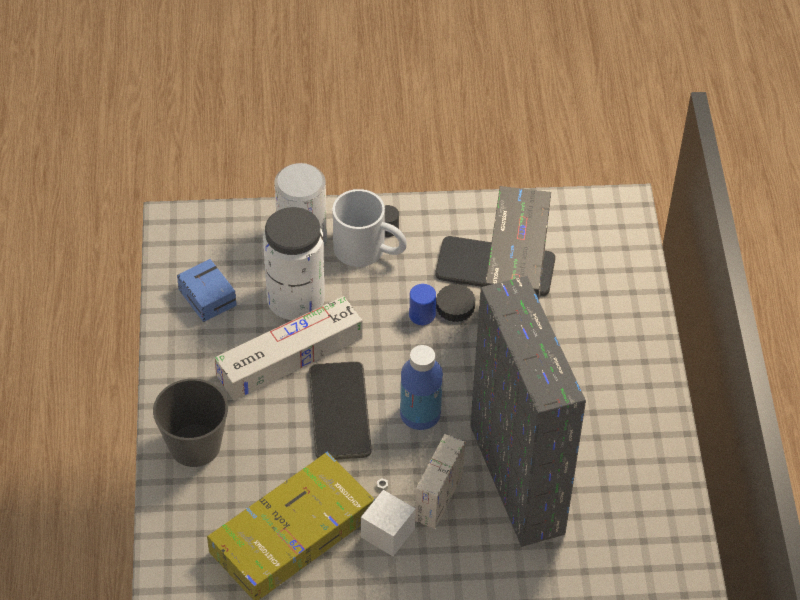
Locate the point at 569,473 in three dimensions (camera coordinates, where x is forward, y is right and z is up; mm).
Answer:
(2225, 194, -198)

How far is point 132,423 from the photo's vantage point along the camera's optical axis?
3154 mm

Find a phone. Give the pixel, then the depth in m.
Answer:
[340, 410], 2.433 m

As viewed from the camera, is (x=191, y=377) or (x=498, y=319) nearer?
(x=498, y=319)

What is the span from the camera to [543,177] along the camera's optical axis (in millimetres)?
3495

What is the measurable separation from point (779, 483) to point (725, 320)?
283 mm

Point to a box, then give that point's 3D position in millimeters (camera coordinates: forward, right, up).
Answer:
(206, 290), at (2517, -250, 12)

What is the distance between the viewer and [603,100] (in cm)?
361.4

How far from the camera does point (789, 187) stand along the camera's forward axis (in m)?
3.49

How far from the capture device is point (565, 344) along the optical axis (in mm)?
2511

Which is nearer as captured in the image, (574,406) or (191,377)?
(574,406)

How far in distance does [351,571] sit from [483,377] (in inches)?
10.90

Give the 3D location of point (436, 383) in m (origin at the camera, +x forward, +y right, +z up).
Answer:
(2.363, 0.044, -0.101)

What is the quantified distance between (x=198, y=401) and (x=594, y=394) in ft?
1.63

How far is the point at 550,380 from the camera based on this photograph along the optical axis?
2.13 meters

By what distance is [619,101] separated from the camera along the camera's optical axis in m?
3.61

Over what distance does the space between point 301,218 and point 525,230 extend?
0.29 m

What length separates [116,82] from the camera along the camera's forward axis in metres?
3.63

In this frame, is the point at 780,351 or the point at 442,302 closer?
the point at 442,302
